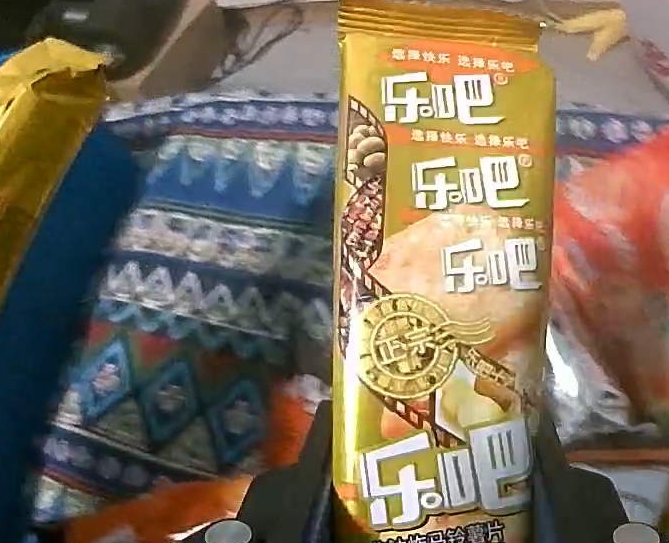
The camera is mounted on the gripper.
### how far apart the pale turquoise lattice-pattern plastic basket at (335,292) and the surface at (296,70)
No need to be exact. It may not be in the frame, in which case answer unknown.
unknown

